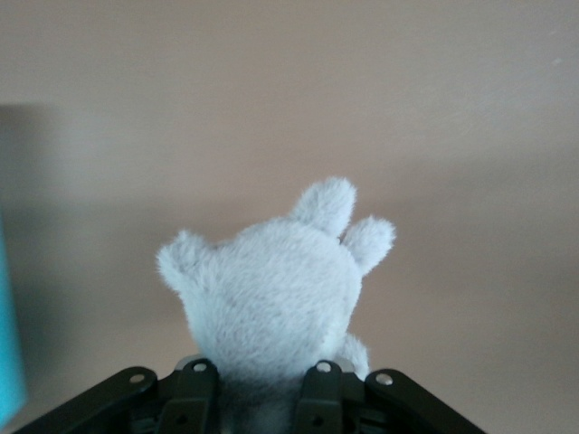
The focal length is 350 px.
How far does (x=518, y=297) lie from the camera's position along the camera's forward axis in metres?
0.35

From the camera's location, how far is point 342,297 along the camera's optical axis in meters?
0.13

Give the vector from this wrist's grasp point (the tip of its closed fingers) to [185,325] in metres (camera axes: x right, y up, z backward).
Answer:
(-0.096, -0.043, -0.186)

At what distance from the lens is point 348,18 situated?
0.30 m

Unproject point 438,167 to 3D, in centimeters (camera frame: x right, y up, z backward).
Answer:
(13.4, 4.9, -32.2)

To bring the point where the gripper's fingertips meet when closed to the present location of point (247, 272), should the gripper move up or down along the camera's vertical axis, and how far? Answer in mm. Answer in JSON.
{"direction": "up", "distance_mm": 44}

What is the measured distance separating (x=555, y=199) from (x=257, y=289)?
1.106 feet

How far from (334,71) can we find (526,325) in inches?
12.33

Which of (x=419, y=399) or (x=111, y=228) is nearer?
(x=419, y=399)

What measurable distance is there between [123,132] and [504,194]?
1.170ft

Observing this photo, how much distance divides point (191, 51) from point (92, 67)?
88 mm

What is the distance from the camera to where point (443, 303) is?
34.6 centimetres

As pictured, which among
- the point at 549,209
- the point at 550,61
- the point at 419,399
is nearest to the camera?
the point at 419,399

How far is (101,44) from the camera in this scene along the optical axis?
302mm

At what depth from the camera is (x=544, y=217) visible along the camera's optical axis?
33.1cm

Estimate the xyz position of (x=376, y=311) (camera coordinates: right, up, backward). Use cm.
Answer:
(8.4, -9.0, -34.8)

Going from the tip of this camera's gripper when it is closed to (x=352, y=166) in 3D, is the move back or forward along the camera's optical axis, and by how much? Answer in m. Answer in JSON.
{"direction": "forward", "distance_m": 0.157}

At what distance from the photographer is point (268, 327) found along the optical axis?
0.374 feet

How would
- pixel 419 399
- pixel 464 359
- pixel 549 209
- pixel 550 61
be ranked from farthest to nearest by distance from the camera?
pixel 464 359 → pixel 549 209 → pixel 550 61 → pixel 419 399

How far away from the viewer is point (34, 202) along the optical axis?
0.33 metres

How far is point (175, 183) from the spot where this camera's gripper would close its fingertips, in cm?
21.1

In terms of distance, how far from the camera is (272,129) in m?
0.32

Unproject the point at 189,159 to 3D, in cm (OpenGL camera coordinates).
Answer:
(-9.4, 5.6, -32.0)

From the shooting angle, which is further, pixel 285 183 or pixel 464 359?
pixel 464 359

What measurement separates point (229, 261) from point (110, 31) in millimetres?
284

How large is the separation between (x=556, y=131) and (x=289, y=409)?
347mm

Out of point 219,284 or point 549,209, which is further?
point 549,209
